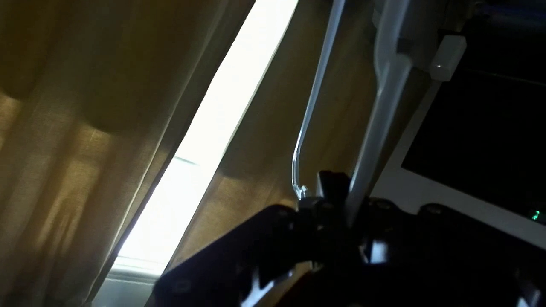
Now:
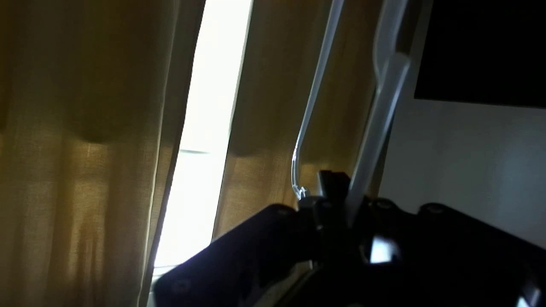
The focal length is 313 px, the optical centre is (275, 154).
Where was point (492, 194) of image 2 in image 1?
hidden
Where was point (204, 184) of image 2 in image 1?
[186, 192]
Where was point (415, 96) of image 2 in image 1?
[402, 166]
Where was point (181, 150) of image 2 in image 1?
[176, 157]
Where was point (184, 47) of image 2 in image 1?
[206, 70]
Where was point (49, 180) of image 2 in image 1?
[50, 153]
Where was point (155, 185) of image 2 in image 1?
[142, 182]
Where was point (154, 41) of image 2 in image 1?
[180, 59]
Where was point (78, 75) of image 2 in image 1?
[105, 70]
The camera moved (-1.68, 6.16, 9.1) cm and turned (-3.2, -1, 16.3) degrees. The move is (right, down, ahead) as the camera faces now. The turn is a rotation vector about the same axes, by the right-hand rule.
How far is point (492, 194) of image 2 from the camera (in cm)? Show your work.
Same point in image 1: hidden, so can't triangulate
Estimated depth ≈ 155.5 cm
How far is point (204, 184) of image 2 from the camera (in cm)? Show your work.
Same point in image 1: (186, 192)
Lens distortion: small
With the camera's turn undone = (186, 192) rotated by (3.2, 1, -16.3) degrees = (204, 197)
Disparity in y = 197 − 184 = 13 px
Pixels from centre = 197 − 154 = 43 px
Depth = (focal length × move down − pixels from centre × move ahead) ÷ disparity = (313 × 6.16 − 43 × 9.1) ÷ 13 = (1928.08 − 391.3) ÷ 13 = 1536.78 ÷ 13 = 118.2 cm
